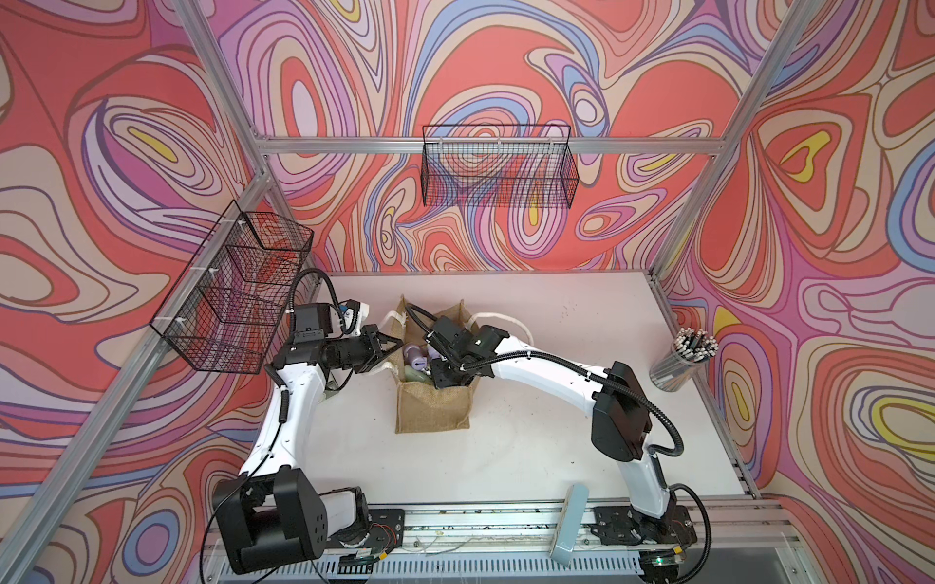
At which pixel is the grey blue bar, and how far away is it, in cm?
(574, 511), 73.2 cm
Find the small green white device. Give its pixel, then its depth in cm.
(326, 393), 92.2 cm
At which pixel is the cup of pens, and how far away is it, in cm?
(690, 350), 82.3 cm
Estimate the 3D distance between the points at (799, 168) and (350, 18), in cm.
95.7
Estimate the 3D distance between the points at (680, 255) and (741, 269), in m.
0.285
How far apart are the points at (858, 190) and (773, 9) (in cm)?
41.8
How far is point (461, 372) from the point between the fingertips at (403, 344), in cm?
21.1
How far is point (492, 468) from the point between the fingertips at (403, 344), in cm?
36.2
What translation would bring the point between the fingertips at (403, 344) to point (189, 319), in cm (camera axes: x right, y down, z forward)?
-37.8, -5.7, -11.8
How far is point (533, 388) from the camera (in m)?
0.584
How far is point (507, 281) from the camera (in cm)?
125.5
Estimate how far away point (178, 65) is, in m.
0.693
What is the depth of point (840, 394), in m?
0.644
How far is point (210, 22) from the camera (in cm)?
72.0
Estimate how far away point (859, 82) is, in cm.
60.5
